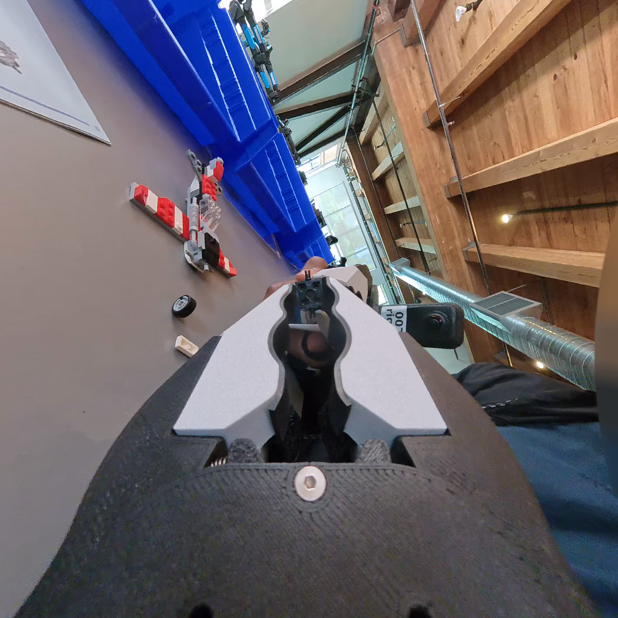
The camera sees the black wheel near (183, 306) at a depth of 16.4 centimetres.
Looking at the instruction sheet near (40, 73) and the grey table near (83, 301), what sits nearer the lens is the grey table.
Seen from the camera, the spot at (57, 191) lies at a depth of 12.5 centimetres.
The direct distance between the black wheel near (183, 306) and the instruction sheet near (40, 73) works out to 14.6 centimetres.
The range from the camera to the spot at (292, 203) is 55.7 centimetres.
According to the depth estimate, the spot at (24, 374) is 8.6 centimetres from the camera.
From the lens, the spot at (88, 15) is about 21.5 centimetres away.
